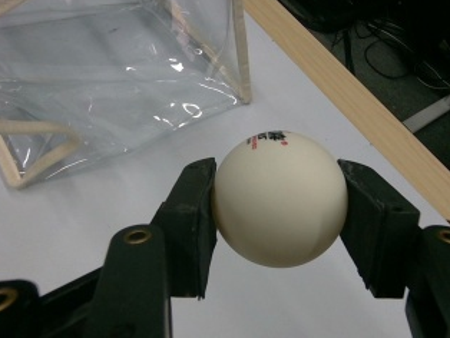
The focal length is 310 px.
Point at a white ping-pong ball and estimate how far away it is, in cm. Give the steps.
Location: (278, 191)
Opposite edges: (212, 199), (347, 199)
Apparent size = 347 − 212 = 135 px
True size ≈ 3.7 cm
Distance from the camera = focal length × true size / apparent size = 310 × 3.7 / 135 = 8.5 cm
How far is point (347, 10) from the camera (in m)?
1.524
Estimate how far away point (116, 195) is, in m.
0.278
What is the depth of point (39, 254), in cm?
24.1
